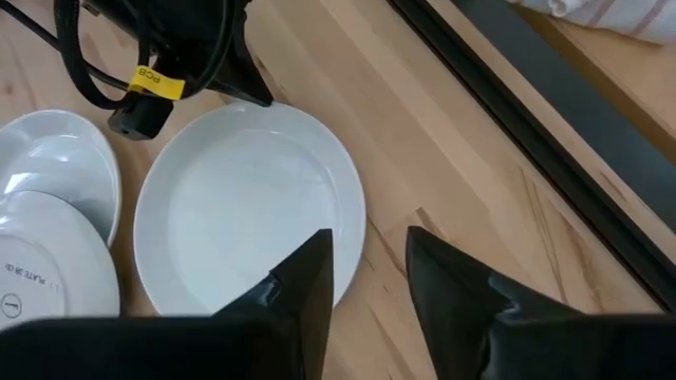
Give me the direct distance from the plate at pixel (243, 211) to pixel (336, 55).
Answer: 7.2in.
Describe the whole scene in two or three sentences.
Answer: White dishes rest on a light wooden surface, with one in the middle and others at the left edge. Dark gripper fingers reach in from the bottom, and a black device with cables and a yellow tag is at the top. A striped cloth is partly visible in the upper right corner.
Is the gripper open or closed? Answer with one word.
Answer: Open
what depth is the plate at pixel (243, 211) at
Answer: 13.4in.
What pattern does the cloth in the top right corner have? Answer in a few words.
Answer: Stripes on a pale background
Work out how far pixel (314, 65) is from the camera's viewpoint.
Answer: 13.9in.
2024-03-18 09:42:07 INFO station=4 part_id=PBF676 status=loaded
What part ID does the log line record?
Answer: The log line records the part ID PBF676.
